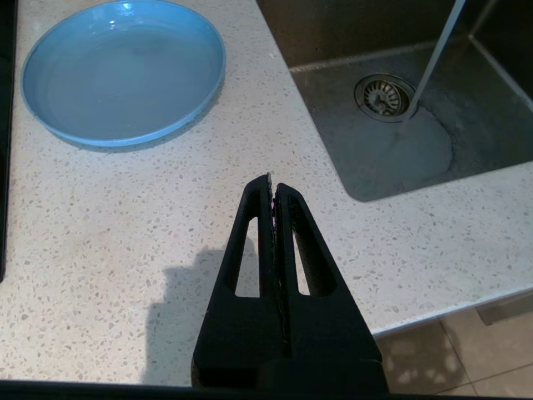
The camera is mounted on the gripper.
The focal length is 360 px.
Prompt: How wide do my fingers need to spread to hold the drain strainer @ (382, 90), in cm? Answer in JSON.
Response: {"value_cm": 10.1}

